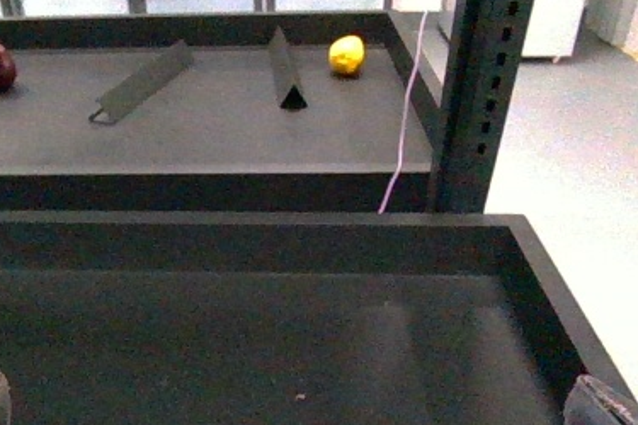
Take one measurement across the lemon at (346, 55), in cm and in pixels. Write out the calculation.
Real size ≈ 8.9 cm
Edge pixels: (346, 34), (346, 77)
Size in the image = 77 - 34 = 43 px
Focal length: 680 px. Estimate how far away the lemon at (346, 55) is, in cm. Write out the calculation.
Depth = focal length · real size / size in the image = 680 · 8.9 / 43 = 140.7 cm
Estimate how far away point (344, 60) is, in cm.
132.0
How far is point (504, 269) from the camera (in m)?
0.763
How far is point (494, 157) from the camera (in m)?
0.754
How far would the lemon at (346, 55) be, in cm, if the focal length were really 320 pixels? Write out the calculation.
Depth = focal length · real size / size in the image = 320 · 8.9 / 43 = 66.2 cm
